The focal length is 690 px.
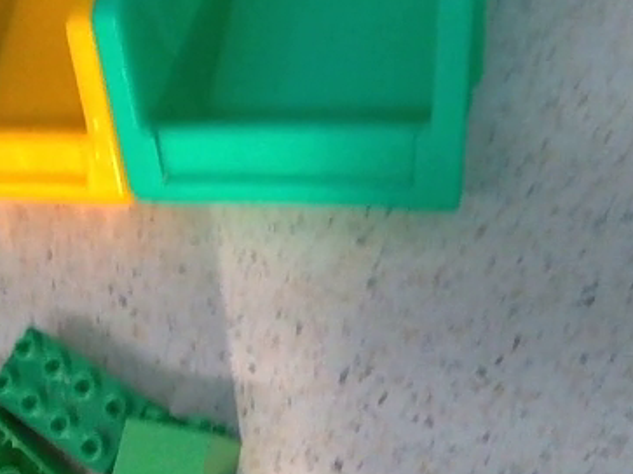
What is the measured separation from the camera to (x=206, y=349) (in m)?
0.260

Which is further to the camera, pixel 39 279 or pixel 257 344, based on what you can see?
pixel 39 279

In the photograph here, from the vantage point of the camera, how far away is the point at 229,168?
0.243 meters

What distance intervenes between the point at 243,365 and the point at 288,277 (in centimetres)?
3.8

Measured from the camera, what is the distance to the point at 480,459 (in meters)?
0.223

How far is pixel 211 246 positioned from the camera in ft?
0.910

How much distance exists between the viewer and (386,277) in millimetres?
256

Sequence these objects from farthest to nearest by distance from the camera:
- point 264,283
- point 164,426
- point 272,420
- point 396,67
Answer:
point 396,67
point 264,283
point 272,420
point 164,426

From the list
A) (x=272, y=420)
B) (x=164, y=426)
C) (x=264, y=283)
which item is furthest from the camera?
(x=264, y=283)

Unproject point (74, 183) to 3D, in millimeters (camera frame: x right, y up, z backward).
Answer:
(-94, 20, -261)

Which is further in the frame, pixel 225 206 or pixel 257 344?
pixel 225 206

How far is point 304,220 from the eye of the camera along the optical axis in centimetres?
27.3

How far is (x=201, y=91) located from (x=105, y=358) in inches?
4.59

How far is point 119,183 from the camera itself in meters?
0.255

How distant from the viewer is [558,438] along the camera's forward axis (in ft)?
0.724

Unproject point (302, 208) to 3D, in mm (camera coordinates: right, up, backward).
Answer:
(-6, 11, -275)

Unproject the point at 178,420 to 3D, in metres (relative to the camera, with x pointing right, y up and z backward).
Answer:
(-0.048, -0.064, -0.230)

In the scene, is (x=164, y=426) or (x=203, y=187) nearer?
(x=164, y=426)

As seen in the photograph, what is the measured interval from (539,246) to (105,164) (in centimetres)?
16.0

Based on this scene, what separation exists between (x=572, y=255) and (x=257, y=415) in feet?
0.412

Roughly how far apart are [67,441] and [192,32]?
166mm

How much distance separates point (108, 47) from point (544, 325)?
0.571 feet

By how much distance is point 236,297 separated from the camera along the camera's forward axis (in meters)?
0.266
